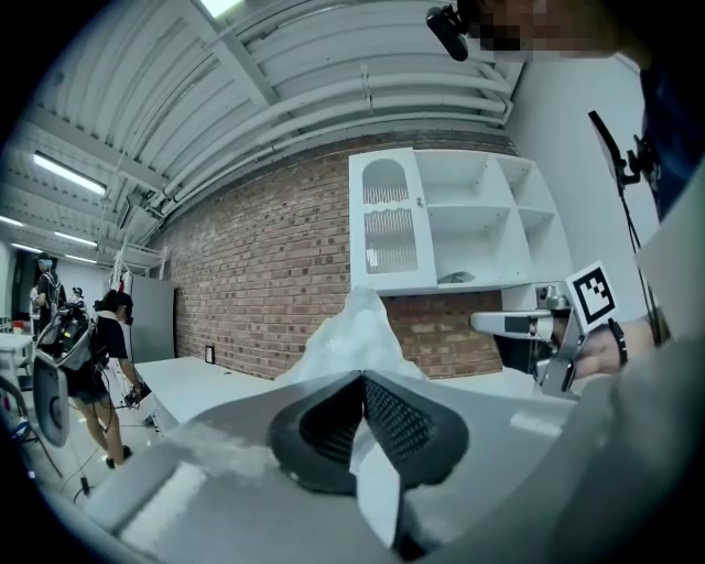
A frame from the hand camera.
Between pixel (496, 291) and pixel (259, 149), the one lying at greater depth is pixel (259, 149).
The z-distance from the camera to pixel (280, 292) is 40 in.
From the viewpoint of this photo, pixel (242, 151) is 40 in away.
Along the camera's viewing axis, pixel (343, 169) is 41 in out.
